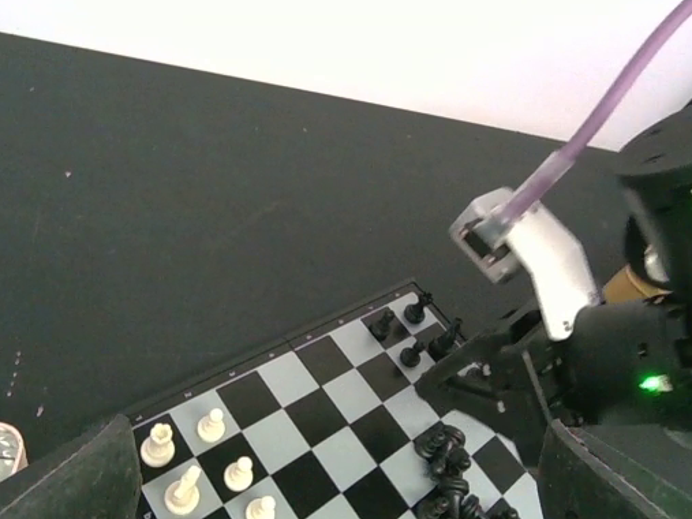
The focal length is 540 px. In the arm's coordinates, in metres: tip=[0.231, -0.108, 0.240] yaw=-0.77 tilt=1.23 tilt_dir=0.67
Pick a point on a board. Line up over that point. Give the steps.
Board: at (325, 410)
Going straight down, the gripper lands: below the picture
Offset right in the picture ~ 0.066 m
Offset up in the picture ~ 0.134 m
Picture right, in the arm's axes = (cos(yaw), sin(yaw)) = (cos(-0.77), sin(-0.77)) = (0.718, -0.696)
Picture up, in the arm's axes = (-sin(yaw), cos(yaw)) = (0.696, 0.718)
Move = offset right * picture right + offset up * picture up = 0.066 * (0.718, -0.696) + 0.134 * (0.696, 0.718) = (0.141, 0.050) m
Target = tip + move = (0.231, -0.108) + (0.141, 0.050) = (0.372, -0.058) m
Length of the move = sqrt(0.141**2 + 0.050**2) = 0.150 m
Already lined up (within 0.02 m)? 0.150 >= 0.02, so no
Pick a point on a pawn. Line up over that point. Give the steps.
Pawn: at (159, 447)
Going straight down, the gripper lands: below the picture
Offset right in the picture ~ -0.031 m
Offset up in the picture ~ 0.087 m
Picture right, in the arm's axes = (cos(yaw), sin(yaw)) = (cos(-0.77), sin(-0.77)) = (0.718, -0.696)
Picture up, in the arm's axes = (-sin(yaw), cos(yaw)) = (0.696, 0.718)
Move = offset right * picture right + offset up * picture up = -0.031 * (0.718, -0.696) + 0.087 * (0.696, 0.718) = (0.038, 0.084) m
Target = tip + move = (0.231, -0.108) + (0.038, 0.084) = (0.269, -0.024) m
Length of the move = sqrt(0.038**2 + 0.084**2) = 0.092 m
Already lined up (within 0.02 m)? 0.092 >= 0.02, so no
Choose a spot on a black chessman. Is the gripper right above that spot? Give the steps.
Black chessman: at (415, 313)
Going straight down, the gripper lands: below the picture
Offset right in the picture ~ 0.136 m
Offset up in the picture ~ 0.228 m
Picture right, in the arm's axes = (cos(yaw), sin(yaw)) = (cos(-0.77), sin(-0.77)) = (0.718, -0.696)
Picture up, in the arm's axes = (-sin(yaw), cos(yaw)) = (0.696, 0.718)
Move = offset right * picture right + offset up * picture up = 0.136 * (0.718, -0.696) + 0.228 * (0.696, 0.718) = (0.256, 0.069) m
Target = tip + move = (0.231, -0.108) + (0.256, 0.069) = (0.487, -0.039) m
Length of the move = sqrt(0.256**2 + 0.069**2) = 0.265 m
Lined up (within 0.02 m)? 0.265 >= 0.02, so no
